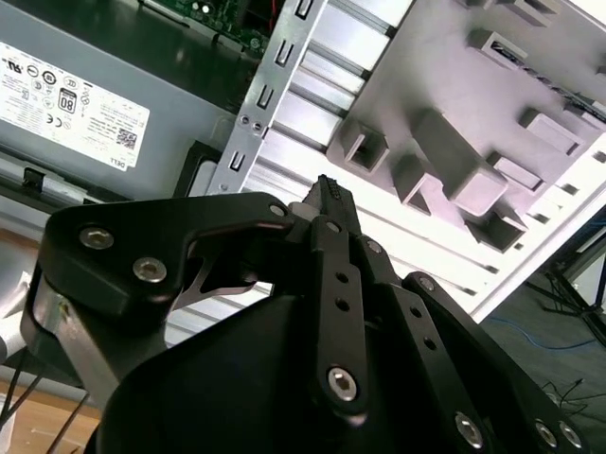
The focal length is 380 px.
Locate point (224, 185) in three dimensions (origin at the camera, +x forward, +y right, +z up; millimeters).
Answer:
(208, -43, 21)

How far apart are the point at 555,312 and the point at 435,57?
1700 millimetres

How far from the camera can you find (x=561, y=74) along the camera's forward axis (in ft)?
1.046

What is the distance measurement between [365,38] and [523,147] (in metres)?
0.182

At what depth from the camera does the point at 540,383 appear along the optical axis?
5.980 ft

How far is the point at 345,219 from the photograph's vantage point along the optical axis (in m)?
0.139

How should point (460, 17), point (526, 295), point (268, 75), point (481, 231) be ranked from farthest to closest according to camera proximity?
1. point (526, 295)
2. point (481, 231)
3. point (460, 17)
4. point (268, 75)

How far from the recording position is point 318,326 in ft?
0.248

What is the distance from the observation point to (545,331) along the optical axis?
1.633m

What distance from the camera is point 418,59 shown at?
31.8 cm

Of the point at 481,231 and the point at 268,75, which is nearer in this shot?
the point at 268,75

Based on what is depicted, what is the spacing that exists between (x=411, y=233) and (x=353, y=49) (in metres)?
0.203

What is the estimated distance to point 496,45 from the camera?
29.0 centimetres

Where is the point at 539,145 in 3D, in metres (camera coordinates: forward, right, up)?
(0.352, 0.225, 0.075)

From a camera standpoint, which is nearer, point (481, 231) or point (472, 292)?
point (481, 231)

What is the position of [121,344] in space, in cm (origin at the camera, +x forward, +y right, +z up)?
(7.1, -3.4, -2.3)

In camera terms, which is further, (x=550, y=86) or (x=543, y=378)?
(x=543, y=378)

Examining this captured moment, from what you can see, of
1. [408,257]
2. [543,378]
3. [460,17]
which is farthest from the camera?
[543,378]

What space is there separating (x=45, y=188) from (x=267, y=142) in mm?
200

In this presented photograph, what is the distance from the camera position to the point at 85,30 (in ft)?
0.644

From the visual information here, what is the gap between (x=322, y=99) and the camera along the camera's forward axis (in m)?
0.346

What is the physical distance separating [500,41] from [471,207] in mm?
148

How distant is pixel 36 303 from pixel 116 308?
0.088ft
